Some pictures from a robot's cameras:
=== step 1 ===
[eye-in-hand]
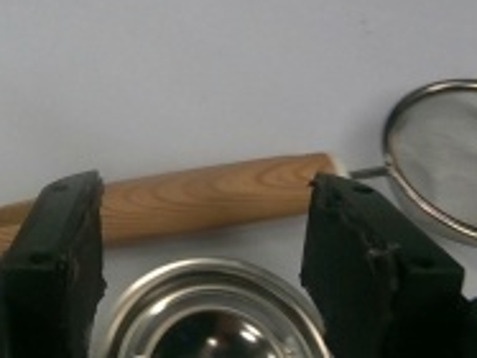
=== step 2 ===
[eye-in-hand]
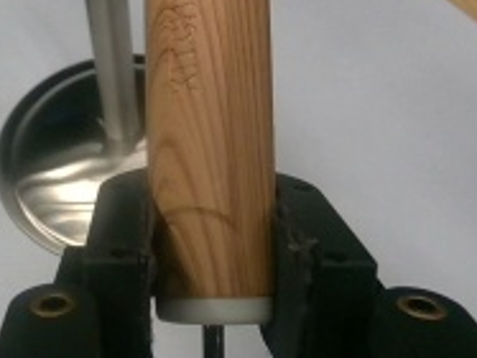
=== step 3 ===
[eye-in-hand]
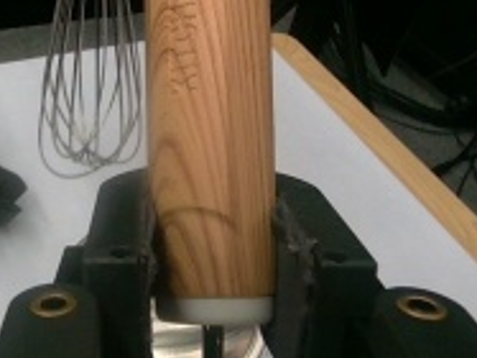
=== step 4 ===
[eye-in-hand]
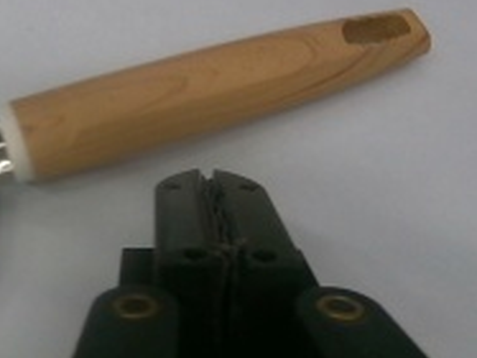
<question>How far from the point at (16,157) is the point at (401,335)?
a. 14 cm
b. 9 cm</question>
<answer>b</answer>
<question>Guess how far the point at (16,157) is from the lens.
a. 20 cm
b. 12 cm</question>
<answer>b</answer>
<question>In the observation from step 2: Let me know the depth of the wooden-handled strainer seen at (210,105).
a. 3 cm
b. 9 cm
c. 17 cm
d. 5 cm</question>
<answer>b</answer>
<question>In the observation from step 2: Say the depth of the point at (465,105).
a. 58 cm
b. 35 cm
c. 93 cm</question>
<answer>b</answer>
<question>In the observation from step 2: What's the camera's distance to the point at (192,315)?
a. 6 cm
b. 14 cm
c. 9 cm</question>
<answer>c</answer>
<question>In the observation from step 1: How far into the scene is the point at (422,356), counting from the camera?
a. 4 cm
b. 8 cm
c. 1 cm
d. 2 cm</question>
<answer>b</answer>
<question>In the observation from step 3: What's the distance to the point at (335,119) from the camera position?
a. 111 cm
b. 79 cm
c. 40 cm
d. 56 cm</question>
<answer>d</answer>
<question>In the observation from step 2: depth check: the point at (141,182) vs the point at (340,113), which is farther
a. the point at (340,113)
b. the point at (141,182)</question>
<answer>a</answer>
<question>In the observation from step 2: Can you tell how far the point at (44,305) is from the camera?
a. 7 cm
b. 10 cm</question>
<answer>a</answer>
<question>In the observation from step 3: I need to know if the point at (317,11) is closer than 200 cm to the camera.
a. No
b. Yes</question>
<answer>b</answer>
